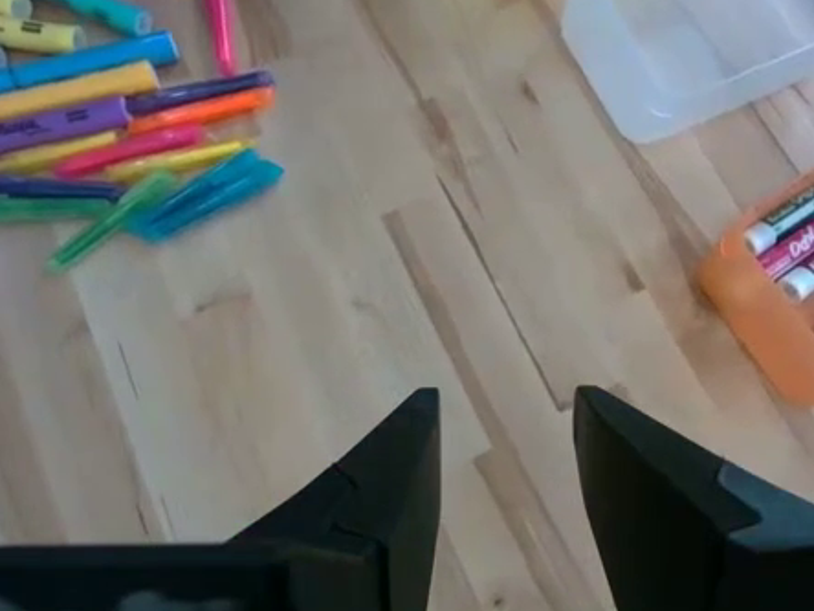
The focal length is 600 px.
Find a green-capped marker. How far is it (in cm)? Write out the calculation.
Pixel: (149, 191)
Edges: (48, 266), (173, 174)
Apparent size = √((173 − 48)² + (266 − 174)²) = 155 px
Physical size ≈ 8.8 cm
Distance from the camera = focal length × physical size / apparent size = 600 × 8.8 / 155 = 34.1 cm
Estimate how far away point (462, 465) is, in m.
0.34
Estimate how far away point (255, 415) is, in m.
0.33
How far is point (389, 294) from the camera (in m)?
0.36
